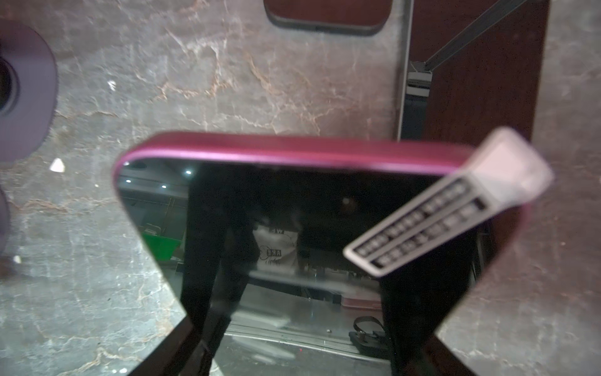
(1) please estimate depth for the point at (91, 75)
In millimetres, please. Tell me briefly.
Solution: Seen from the camera, the point at (91, 75) lies at a depth of 131 millimetres.
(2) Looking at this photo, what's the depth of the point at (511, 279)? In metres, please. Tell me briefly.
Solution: The range from the camera to the point at (511, 279) is 0.123 metres.
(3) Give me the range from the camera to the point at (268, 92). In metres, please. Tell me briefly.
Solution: In camera coordinates, the point at (268, 92) has a depth of 0.125 metres.
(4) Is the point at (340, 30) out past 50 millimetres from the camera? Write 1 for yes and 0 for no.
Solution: 1
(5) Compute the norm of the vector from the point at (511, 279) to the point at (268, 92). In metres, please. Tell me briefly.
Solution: The distance from the point at (511, 279) to the point at (268, 92) is 0.176 metres.
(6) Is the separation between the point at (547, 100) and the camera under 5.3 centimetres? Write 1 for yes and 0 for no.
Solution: 0
